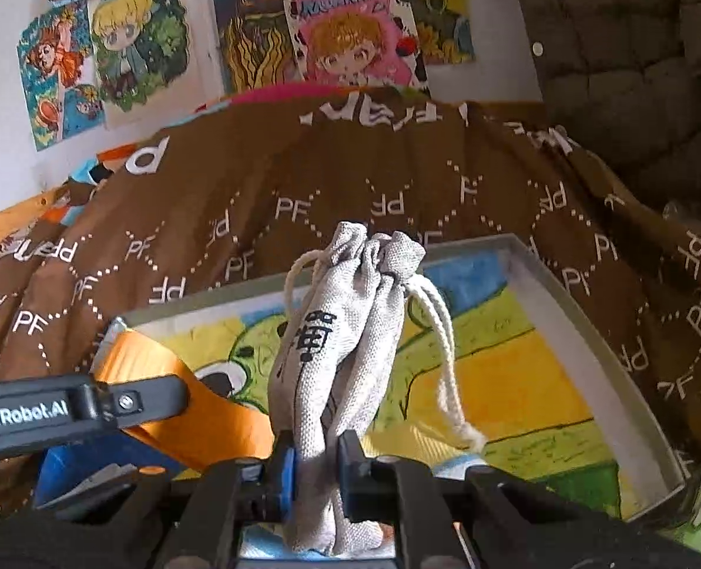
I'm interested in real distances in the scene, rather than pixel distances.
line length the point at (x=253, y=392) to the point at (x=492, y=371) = 16.7 cm
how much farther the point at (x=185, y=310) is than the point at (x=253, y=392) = 5.7 cm
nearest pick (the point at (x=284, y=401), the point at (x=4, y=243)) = the point at (x=284, y=401)
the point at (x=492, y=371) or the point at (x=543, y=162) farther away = the point at (x=543, y=162)
